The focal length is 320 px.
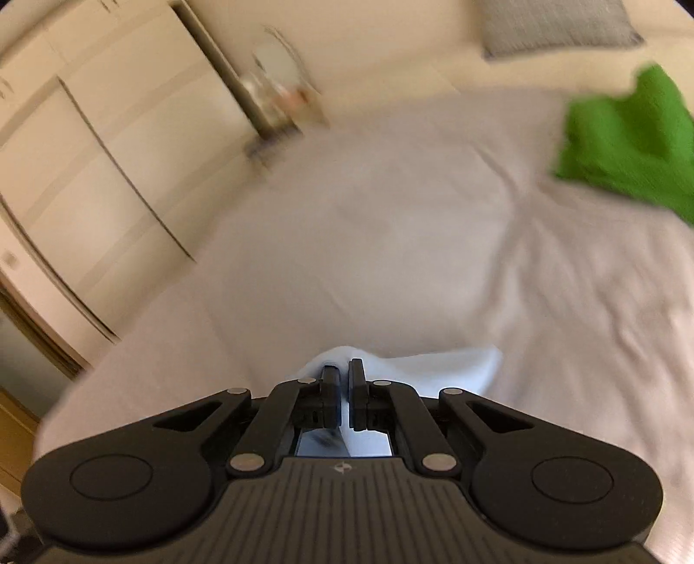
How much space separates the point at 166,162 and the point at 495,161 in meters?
1.793

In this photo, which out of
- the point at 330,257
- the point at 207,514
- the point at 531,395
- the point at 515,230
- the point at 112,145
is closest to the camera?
the point at 207,514

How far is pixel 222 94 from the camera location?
155.5 centimetres

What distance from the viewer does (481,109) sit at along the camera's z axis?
54.0 cm

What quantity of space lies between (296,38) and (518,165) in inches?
51.50

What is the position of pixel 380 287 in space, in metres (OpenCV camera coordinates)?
(0.050, -0.011, 0.428)

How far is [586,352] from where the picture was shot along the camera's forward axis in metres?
0.235

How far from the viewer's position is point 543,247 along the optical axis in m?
0.319

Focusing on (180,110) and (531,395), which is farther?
(180,110)

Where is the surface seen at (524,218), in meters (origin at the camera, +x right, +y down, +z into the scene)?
(0.231, -0.099, 0.359)

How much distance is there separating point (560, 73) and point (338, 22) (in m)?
0.896

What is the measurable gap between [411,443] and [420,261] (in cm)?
37.7

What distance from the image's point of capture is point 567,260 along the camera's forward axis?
0.917ft

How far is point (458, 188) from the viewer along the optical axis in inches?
18.17

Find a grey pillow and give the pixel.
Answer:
(554,26)

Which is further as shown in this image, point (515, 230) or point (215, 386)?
point (215, 386)

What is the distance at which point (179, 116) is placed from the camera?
1.492m

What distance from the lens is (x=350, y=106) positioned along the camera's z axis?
1035 millimetres

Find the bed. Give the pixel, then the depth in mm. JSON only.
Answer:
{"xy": [390, 239], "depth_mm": 464}

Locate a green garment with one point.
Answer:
[628,143]
